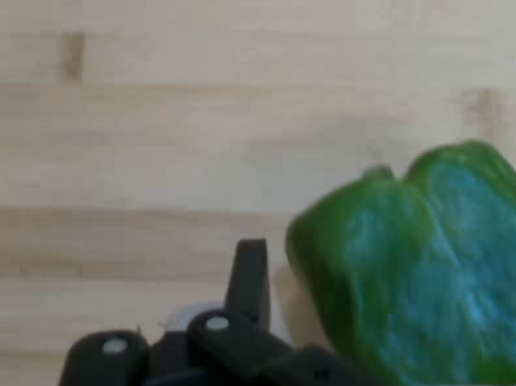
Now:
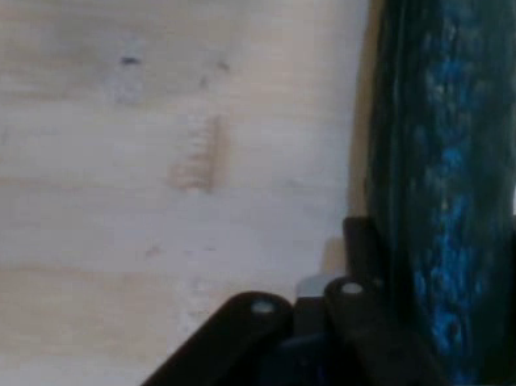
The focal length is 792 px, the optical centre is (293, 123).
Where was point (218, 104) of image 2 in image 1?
out of view
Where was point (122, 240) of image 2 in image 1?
out of view
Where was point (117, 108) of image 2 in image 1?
out of view
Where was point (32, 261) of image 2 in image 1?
out of view
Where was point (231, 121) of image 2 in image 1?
out of view
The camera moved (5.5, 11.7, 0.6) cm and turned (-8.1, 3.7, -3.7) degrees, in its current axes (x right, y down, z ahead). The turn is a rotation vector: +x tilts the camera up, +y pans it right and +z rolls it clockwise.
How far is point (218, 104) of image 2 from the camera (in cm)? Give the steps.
Same point in image 1: out of view, so can't triangulate
Estimated depth: about 23.1 cm
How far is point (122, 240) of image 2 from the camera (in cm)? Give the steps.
Same point in image 1: out of view, so can't triangulate
Estimated depth: about 22.3 cm
